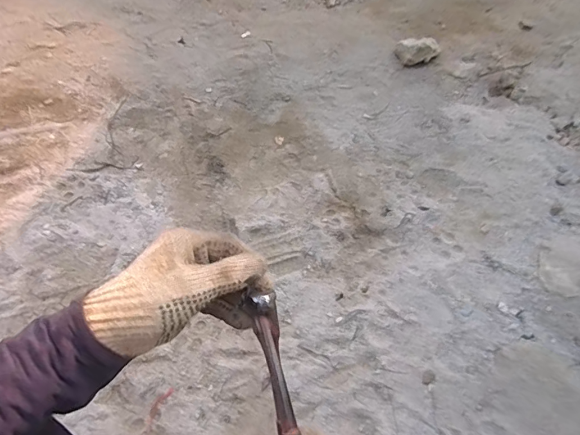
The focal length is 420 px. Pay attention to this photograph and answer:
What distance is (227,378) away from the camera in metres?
0.685

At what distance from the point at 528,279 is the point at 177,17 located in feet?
3.546

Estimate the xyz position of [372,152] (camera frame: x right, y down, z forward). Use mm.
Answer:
(180, -143, 917)

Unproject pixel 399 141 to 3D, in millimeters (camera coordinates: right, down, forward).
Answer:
(240, -166, 923)

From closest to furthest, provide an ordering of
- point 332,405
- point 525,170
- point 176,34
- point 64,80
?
point 332,405 → point 525,170 → point 64,80 → point 176,34

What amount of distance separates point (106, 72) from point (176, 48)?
0.609ft

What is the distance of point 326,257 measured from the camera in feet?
2.590

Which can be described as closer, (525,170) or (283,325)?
(283,325)

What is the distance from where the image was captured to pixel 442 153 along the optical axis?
900 mm

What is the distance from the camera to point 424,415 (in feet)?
2.129

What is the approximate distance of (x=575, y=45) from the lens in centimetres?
107.2

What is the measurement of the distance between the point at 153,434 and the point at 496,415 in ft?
1.736

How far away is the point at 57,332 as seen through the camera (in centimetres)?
28.7

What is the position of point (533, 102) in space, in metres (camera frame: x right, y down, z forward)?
(0.565, -0.267, 0.973)

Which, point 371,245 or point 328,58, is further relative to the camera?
point 328,58

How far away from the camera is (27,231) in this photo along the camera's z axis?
0.820 meters

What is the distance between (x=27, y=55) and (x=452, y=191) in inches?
42.24

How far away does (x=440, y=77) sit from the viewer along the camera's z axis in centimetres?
102.9

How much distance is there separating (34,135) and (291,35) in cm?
68.3

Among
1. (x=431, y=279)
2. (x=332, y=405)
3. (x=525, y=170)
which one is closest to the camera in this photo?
(x=332, y=405)

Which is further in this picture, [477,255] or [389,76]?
[389,76]

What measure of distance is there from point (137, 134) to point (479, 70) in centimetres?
83.5

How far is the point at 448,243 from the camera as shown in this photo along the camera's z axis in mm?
791
